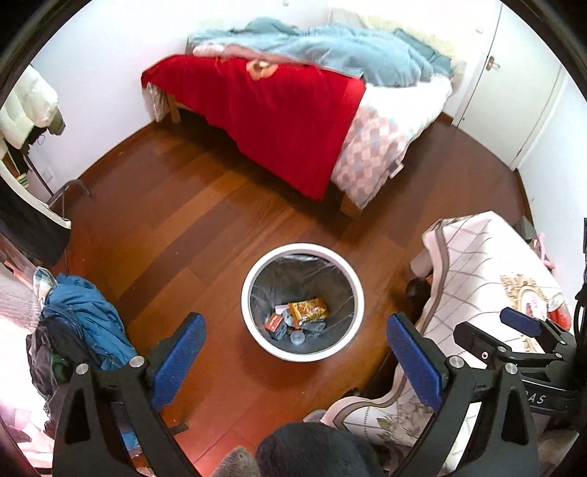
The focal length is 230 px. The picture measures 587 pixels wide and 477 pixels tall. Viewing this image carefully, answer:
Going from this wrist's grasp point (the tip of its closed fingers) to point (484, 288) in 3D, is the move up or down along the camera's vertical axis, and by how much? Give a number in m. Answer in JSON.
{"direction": "down", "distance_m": 0.035}

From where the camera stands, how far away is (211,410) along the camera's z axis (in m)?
0.500

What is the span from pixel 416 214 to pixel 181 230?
1022mm

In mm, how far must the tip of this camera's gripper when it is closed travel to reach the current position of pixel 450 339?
323

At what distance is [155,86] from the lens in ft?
2.995

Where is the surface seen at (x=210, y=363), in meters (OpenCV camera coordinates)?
(-0.256, 0.339, 0.575)

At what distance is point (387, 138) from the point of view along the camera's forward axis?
0.507 metres

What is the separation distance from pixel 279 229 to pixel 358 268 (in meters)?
0.322

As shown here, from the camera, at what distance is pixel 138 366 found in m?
0.061

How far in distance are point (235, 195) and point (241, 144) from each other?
0.223 metres

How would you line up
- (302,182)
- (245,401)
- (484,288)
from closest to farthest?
(484,288) < (245,401) < (302,182)

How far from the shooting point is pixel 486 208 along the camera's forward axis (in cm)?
105.8

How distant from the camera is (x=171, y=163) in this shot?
99.8cm

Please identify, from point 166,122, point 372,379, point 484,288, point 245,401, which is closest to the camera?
point 484,288

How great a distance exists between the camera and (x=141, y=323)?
0.602 meters

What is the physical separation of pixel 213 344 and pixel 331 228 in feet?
1.919

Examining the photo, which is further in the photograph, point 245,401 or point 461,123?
point 461,123

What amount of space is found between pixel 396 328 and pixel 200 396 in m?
0.665

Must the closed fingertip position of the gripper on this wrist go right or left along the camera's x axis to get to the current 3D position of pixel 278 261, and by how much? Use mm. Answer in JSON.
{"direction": "left", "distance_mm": 38}

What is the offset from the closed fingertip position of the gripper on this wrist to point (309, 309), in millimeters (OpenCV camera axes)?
(37, 126, 457)

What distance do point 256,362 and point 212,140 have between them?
113.4 centimetres

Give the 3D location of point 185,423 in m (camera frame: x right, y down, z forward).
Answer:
(-0.330, 0.523, 0.462)

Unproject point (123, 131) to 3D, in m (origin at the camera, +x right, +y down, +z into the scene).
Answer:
(-1.142, -0.777, 1.004)

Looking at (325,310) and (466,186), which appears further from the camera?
(466,186)

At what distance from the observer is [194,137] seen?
1125 mm

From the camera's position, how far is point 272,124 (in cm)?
69.9

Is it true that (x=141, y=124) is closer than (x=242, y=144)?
No
